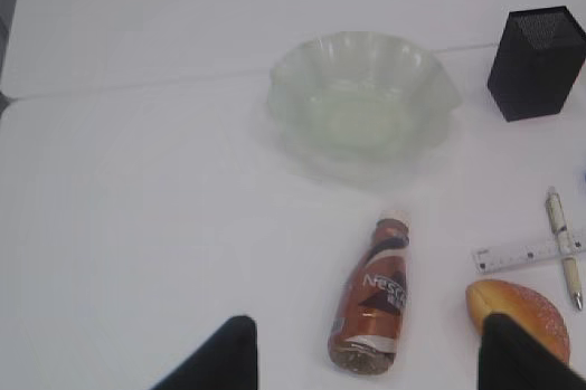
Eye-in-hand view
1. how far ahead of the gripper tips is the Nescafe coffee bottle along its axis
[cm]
29 cm
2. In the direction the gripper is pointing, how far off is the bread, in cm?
31 cm
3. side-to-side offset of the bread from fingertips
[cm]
Right by 13 cm
